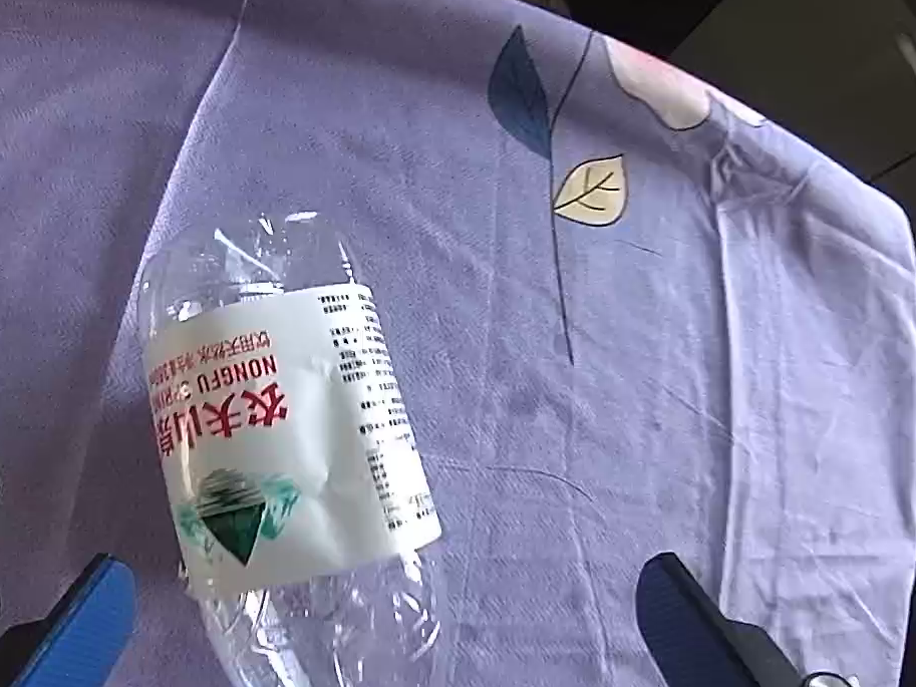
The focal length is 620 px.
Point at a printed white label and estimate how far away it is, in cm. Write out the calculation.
Pixel: (291, 464)
Opposite edges: (250, 300), (318, 574)
Apparent span = √((318 - 250)² + (574 - 300)²) = 282 px
True span ≈ 6.4 cm
Depth = focal length × true span / apparent span = 620 × 6.4 / 282 = 14.1 cm
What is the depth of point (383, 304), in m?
0.210
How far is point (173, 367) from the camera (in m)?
0.138
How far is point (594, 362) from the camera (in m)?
0.227
